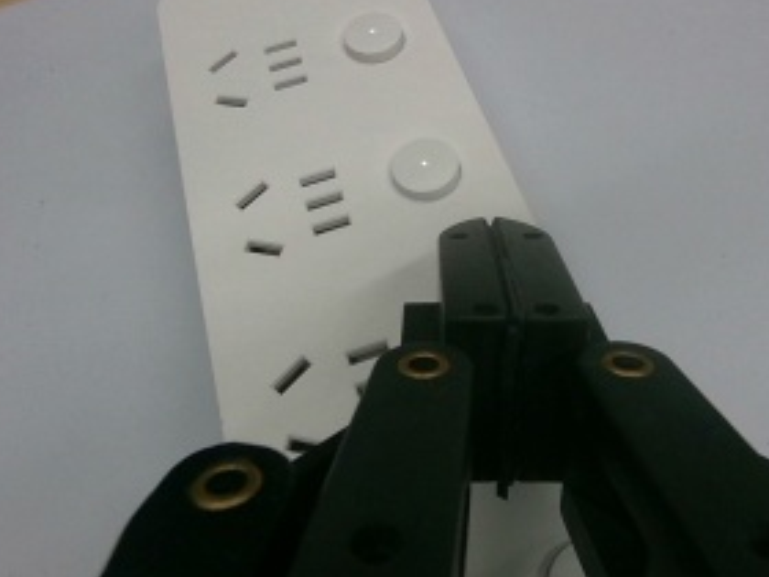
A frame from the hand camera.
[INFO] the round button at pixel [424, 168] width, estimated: 1.4 cm
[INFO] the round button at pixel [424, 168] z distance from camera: 12.4 cm
